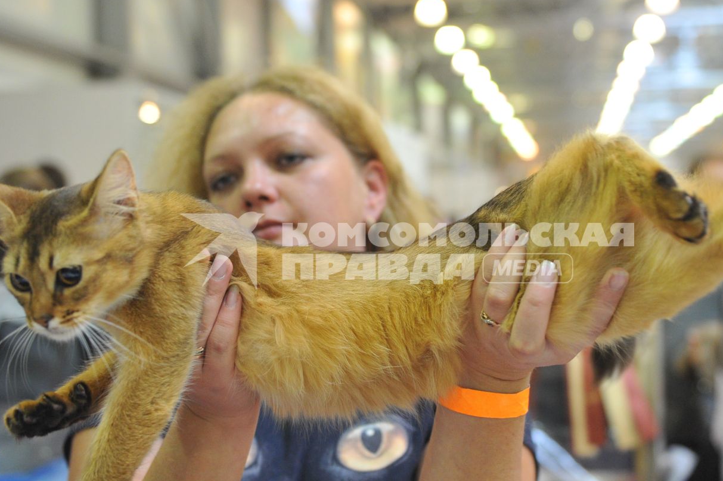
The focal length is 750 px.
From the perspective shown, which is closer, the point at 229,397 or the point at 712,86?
the point at 229,397

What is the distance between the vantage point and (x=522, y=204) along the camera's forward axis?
4.27 feet

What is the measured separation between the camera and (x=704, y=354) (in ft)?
11.2

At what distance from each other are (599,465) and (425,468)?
5.71ft

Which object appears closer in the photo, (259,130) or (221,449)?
(221,449)

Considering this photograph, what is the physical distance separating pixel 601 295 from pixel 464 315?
0.23m

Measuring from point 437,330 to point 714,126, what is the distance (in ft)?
96.5

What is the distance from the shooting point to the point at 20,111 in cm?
597

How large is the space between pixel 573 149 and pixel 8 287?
3.09ft

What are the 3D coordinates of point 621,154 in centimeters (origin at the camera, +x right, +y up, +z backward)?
(43, 14, -121)

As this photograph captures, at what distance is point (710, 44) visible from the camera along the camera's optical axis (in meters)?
18.5

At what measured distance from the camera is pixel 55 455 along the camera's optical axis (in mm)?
3186

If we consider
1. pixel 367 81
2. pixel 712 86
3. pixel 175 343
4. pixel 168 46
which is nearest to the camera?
pixel 175 343

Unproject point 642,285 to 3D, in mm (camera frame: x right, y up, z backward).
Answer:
(479, -76, -1250)

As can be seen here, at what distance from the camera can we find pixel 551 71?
20.7 m

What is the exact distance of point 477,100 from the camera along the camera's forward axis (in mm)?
19354

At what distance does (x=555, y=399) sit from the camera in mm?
2901

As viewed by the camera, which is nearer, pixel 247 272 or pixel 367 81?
pixel 247 272

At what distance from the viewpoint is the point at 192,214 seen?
4.19 feet

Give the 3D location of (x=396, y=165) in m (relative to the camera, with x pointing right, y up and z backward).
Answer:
(0.09, 0.18, -1.85)

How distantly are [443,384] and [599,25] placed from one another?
51.7ft

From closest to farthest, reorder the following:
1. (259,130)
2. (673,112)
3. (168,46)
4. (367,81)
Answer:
1. (259,130)
2. (168,46)
3. (367,81)
4. (673,112)

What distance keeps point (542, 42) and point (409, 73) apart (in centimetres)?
346
